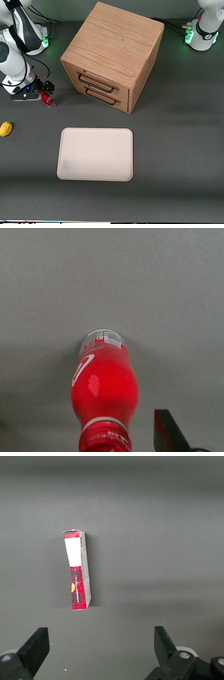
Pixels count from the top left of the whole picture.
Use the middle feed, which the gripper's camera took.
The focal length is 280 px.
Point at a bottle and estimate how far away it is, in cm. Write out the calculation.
Position in the image: (105, 391)
Opposite edges: (73, 408), (137, 408)
Size in pixels = 137 - 73 = 64 px
Actual size ~ 4.3 cm
Distance from the camera = focal length * actual size / size in pixels = 280 * 4.3 / 64 = 18.8 cm
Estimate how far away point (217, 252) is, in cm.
29.3
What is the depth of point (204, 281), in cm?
29.9
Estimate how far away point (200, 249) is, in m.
0.293
